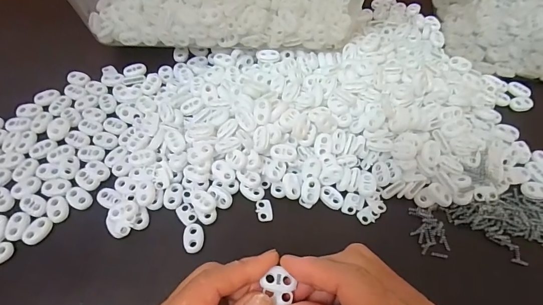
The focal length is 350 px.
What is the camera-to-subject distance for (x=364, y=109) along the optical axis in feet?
1.003

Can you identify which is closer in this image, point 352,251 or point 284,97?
point 352,251

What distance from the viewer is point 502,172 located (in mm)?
302

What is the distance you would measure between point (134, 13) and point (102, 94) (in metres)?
0.087

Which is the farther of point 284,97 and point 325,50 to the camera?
point 325,50

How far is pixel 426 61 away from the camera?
13.32 inches

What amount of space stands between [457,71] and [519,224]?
150 mm

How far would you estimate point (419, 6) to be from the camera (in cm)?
42.2

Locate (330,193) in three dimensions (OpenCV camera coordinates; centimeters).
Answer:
(4.9, 3.5, 29.3)

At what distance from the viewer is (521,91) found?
0.359 metres

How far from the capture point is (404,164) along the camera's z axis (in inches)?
11.65

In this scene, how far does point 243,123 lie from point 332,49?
0.124 m

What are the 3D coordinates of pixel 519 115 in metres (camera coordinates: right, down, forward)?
(0.251, -0.038, 0.354)

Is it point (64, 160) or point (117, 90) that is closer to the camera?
point (64, 160)

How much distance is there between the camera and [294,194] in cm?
29.0

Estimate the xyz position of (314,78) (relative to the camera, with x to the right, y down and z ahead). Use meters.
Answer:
(0.039, -0.068, 0.321)

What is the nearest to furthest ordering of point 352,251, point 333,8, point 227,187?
1. point 352,251
2. point 227,187
3. point 333,8

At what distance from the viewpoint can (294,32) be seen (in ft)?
1.094

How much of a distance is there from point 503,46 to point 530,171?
152 mm

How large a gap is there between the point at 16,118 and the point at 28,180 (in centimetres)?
7.1

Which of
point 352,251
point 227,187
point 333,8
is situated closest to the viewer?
point 352,251

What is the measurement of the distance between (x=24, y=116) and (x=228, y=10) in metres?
0.212

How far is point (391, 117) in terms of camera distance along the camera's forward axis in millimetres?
300
